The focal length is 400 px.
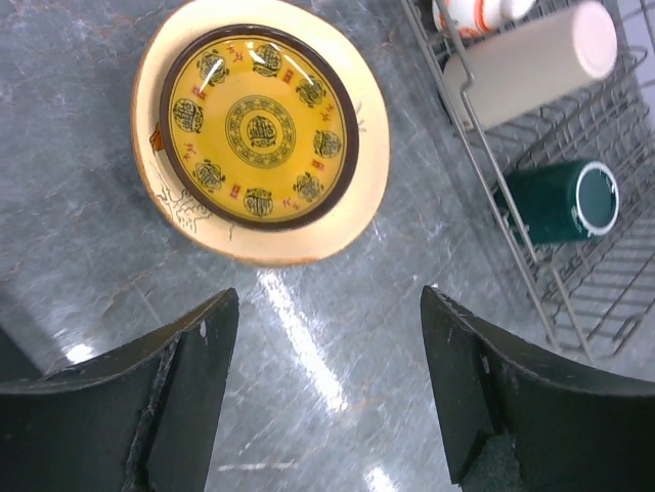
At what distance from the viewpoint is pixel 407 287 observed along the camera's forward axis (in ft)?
1.30

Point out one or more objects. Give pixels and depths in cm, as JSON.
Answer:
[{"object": "plates", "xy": [261, 128], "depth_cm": 30.4}, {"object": "mug", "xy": [563, 200], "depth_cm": 37.6}]

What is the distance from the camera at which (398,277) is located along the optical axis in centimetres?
39.1

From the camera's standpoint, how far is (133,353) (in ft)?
0.29

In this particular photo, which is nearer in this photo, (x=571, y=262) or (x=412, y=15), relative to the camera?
(x=412, y=15)

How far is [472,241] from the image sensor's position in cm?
43.7

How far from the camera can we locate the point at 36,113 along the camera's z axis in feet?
0.85

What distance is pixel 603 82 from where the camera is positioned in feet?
1.83

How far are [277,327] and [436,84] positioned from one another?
289 mm

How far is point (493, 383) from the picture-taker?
0.08 m

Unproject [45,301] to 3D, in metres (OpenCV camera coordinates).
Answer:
(-0.189, 0.036, 0.260)

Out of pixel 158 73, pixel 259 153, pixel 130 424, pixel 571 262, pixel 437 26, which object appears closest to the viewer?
pixel 130 424

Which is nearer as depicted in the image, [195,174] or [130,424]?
[130,424]

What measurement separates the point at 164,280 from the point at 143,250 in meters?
0.03

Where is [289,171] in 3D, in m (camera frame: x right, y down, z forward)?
(-0.035, -0.059, 0.314)

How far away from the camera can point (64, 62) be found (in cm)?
26.7

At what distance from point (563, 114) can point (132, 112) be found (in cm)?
50.8

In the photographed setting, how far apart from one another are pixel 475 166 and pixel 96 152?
0.32m
